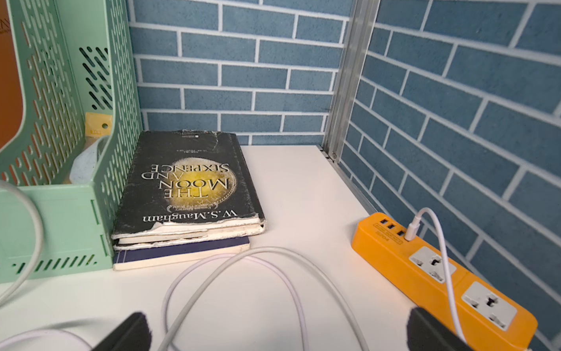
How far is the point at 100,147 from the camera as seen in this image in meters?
0.325

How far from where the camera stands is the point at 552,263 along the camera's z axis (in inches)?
9.83

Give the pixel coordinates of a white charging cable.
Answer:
(303, 322)

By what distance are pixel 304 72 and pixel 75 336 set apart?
1.548ft

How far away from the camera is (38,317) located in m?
0.210

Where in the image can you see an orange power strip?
(438, 276)

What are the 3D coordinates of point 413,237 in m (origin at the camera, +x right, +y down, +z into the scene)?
(0.146, 0.064, 0.301)

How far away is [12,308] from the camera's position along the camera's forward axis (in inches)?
8.34

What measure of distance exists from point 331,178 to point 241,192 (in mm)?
183

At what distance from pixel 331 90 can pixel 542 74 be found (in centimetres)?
33.1

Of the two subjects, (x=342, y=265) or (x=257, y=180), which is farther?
(x=257, y=180)

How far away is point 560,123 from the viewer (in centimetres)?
23.9

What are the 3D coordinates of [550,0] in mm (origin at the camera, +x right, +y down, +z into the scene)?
(241, -147, 244)

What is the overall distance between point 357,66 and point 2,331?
548 mm

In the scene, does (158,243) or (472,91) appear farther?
(472,91)

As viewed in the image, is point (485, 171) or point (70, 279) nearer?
point (70, 279)

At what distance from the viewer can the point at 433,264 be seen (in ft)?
0.923

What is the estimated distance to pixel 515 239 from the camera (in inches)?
10.97

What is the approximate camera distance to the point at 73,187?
0.664ft
